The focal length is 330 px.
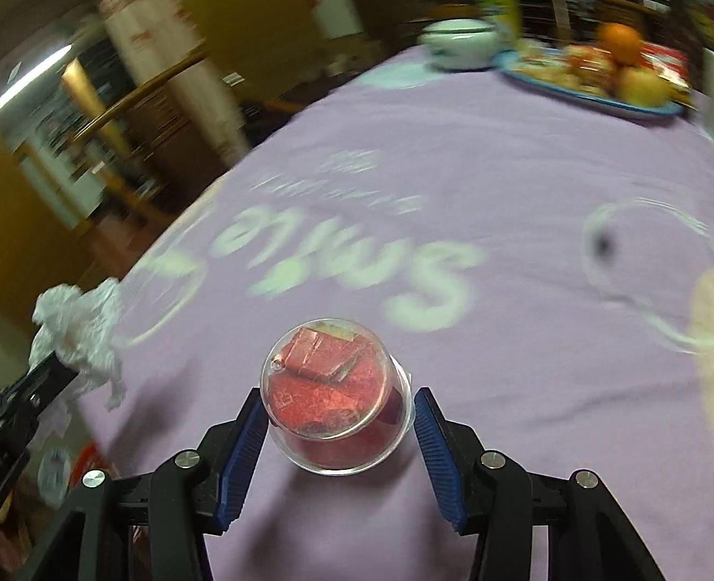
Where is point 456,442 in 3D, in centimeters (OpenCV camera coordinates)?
(2.7, 4.1, 8.1)

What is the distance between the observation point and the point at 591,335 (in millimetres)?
149

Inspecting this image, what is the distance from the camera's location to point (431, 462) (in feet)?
0.299

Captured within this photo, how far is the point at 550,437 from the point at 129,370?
301 mm

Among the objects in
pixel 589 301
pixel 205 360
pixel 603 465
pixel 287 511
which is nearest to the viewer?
pixel 603 465

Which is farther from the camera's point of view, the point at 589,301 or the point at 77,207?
the point at 77,207

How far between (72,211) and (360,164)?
4837mm

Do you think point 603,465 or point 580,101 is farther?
point 580,101

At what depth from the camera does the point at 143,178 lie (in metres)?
2.785

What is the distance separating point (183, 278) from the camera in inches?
11.04

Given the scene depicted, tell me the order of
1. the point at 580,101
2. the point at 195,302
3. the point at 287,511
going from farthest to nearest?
1. the point at 580,101
2. the point at 195,302
3. the point at 287,511

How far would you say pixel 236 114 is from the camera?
1.627 m

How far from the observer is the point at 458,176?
0.265 metres

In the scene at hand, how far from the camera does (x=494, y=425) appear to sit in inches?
5.47

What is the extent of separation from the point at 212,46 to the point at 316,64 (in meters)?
0.869

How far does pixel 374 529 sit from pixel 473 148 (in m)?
0.316

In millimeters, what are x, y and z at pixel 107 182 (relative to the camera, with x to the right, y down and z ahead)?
(-635, -293, 650)

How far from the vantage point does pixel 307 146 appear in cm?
37.4

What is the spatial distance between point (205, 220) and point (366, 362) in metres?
0.291

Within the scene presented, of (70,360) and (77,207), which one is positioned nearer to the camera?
(70,360)

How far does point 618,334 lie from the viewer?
0.144 m

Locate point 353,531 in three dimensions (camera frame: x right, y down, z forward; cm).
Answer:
(0.0, 11.0, 12.4)

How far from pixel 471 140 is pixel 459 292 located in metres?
0.195
